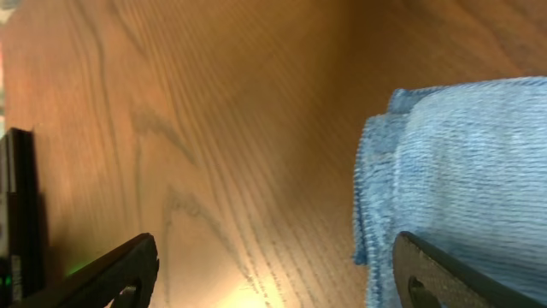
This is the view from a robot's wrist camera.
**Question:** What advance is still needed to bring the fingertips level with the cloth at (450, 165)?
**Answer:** about 0.022 m

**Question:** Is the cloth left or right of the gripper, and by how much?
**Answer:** right: 0.068 m

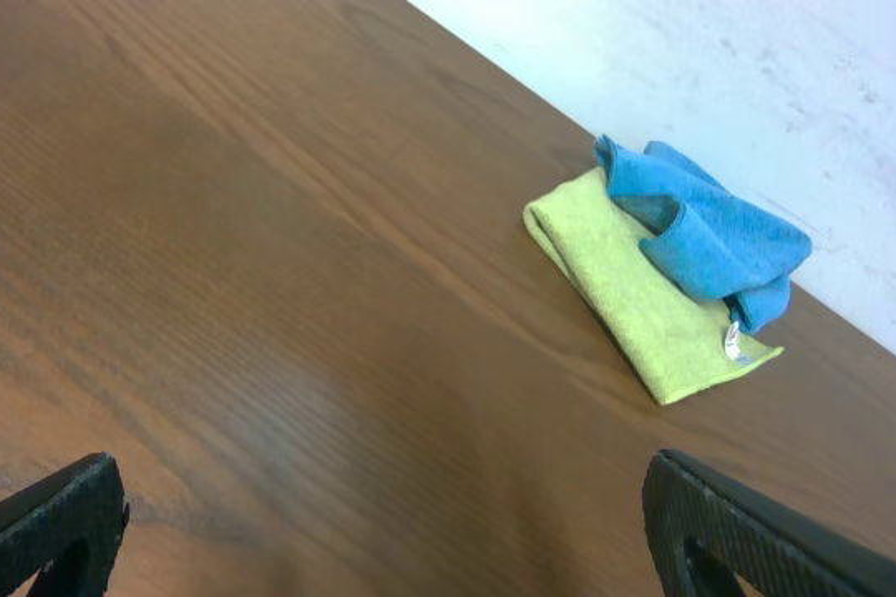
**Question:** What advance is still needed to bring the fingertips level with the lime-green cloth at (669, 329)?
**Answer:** about 0.269 m

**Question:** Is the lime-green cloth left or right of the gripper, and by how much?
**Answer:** right: 0.209 m

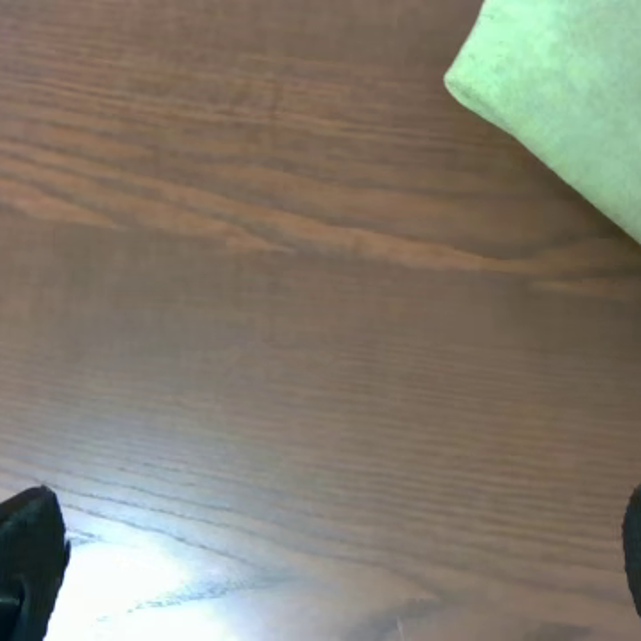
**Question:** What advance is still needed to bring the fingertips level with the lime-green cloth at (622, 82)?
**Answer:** about 0.293 m

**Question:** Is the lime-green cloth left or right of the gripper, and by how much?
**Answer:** right: 0.167 m

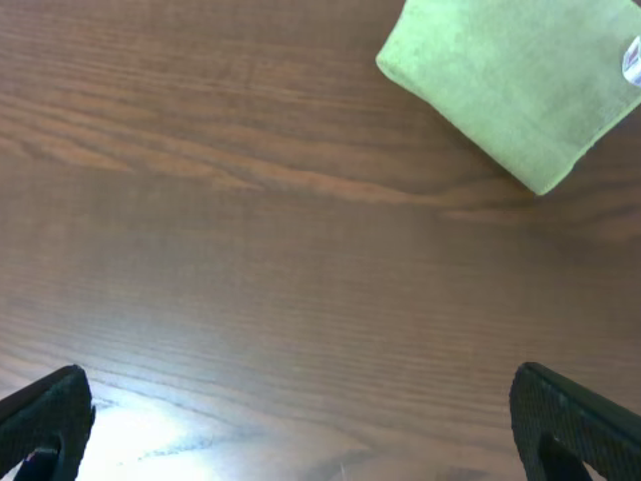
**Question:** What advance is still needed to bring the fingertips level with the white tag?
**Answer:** about 0.293 m

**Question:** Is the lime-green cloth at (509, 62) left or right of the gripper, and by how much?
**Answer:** right: 0.167 m

